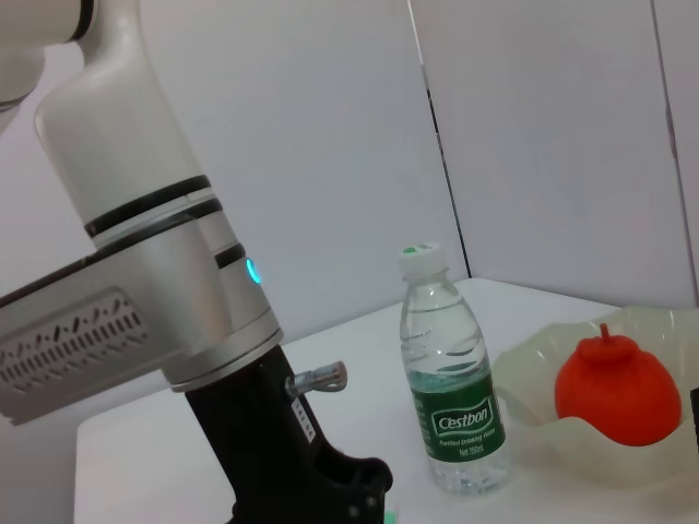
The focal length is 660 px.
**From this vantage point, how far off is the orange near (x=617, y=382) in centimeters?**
around 47 cm

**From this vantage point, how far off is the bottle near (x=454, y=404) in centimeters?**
around 45 cm

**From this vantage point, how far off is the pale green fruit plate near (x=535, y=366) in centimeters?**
around 55 cm

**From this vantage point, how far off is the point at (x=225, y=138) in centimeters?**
around 87 cm

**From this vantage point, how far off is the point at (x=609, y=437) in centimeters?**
around 47 cm

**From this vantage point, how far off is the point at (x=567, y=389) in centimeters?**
around 50 cm

